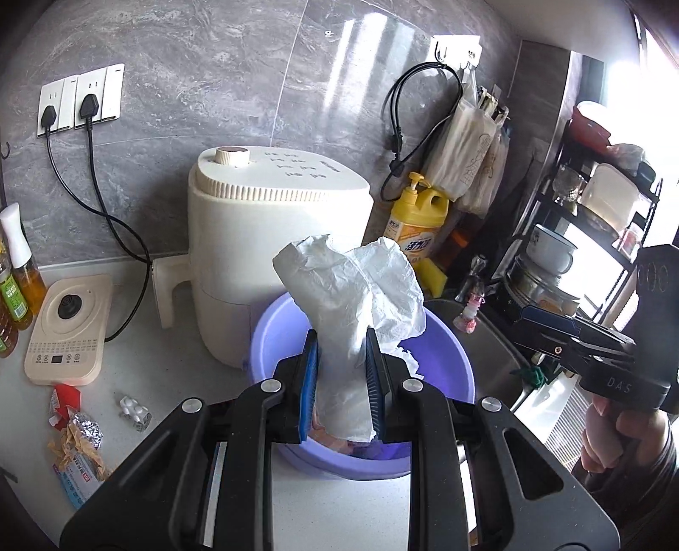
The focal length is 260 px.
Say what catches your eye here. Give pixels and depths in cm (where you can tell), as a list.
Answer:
- purple bin (272,339): 21.0 cm
- crumpled white paper towel (352,297): 10.7 cm
- small white blister pack (136,413): 22.0 cm
- white air fryer (272,254)

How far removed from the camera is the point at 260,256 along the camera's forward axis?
0.754ft

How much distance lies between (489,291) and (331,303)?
0.660 m

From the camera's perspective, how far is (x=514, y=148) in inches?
20.54

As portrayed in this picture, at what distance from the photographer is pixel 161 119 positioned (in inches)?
10.73

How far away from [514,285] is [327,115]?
1.806 ft

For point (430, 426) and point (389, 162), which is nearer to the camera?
point (430, 426)

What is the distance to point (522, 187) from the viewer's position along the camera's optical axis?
525 mm

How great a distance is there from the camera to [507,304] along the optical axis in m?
0.537

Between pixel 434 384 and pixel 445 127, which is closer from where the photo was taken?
pixel 434 384

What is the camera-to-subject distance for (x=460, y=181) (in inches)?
19.95

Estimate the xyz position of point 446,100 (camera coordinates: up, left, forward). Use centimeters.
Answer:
(38.3, -23.8, 45.3)

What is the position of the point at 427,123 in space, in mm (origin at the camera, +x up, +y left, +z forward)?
(322, -193, 477)

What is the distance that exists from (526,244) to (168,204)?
0.804m

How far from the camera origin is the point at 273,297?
0.259 metres

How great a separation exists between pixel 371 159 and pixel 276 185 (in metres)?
0.337

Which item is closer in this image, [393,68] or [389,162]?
[393,68]

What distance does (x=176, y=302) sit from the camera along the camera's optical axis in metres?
0.390
